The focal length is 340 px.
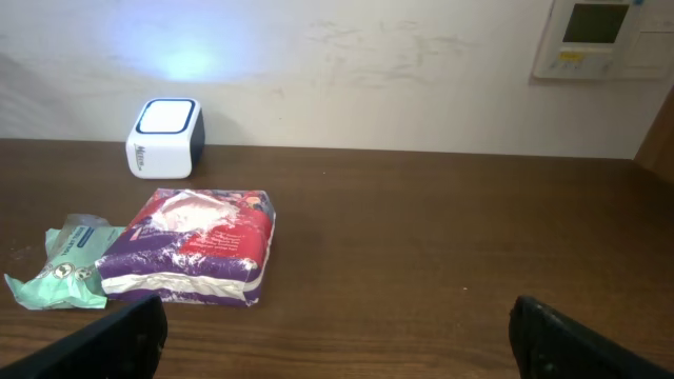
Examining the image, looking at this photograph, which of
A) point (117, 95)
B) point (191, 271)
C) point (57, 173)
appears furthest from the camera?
point (117, 95)

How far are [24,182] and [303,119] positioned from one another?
0.425m

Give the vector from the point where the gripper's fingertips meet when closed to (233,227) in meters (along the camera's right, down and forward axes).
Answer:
(-0.090, 0.001, 0.213)

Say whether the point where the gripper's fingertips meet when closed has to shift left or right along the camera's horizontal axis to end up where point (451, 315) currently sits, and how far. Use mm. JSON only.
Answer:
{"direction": "right", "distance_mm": 106}

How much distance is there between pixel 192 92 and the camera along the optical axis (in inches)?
23.11

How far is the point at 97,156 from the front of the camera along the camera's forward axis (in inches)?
22.49

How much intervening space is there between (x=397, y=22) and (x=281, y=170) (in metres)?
0.294

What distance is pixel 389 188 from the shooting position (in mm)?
507

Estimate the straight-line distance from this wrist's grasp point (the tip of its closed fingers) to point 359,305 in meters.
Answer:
0.230

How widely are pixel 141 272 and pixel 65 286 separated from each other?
0.200 ft

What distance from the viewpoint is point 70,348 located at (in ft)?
0.213

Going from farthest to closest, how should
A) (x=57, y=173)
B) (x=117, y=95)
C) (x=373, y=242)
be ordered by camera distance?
(x=117, y=95) → (x=57, y=173) → (x=373, y=242)

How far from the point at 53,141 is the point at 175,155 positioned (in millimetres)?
317

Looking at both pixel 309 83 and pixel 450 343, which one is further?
pixel 309 83

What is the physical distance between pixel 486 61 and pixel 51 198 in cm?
67.6

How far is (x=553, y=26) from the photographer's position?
20.98 inches

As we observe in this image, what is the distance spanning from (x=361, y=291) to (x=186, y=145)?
0.327m

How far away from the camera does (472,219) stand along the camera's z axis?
44.4 centimetres

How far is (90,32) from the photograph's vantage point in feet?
1.772

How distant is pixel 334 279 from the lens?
340 mm

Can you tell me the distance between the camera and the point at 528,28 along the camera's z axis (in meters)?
0.536

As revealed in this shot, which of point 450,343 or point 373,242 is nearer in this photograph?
point 450,343

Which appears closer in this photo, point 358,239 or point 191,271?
point 191,271

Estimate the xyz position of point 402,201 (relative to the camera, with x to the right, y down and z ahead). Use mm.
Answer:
(96, 19, 477)

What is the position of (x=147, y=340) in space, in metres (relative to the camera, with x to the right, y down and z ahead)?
(-0.048, 0.039, 0.087)

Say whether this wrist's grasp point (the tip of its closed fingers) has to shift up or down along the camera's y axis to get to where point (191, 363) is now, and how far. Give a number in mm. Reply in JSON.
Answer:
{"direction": "down", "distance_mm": 98}

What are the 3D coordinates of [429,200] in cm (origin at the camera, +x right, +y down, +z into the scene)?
(13.4, 1.7, 48.0)
